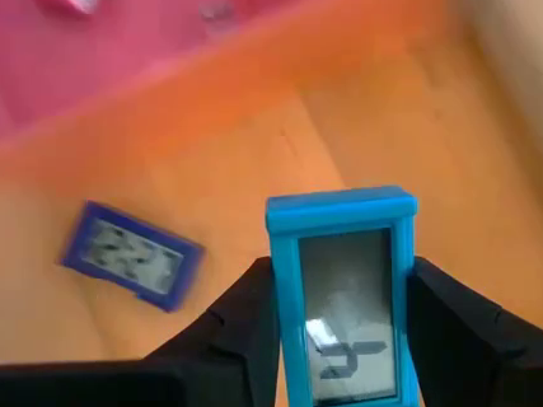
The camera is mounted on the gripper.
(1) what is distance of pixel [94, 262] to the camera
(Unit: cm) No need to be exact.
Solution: 21 centimeters
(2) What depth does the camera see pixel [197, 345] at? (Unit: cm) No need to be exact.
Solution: 6 centimeters
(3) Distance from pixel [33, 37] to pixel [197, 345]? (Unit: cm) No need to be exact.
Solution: 25 centimeters
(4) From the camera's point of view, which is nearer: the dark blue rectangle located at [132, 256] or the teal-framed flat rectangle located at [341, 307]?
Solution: The teal-framed flat rectangle
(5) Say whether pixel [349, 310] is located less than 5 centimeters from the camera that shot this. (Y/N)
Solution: N
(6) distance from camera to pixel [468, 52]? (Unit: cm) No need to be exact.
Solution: 21 centimeters
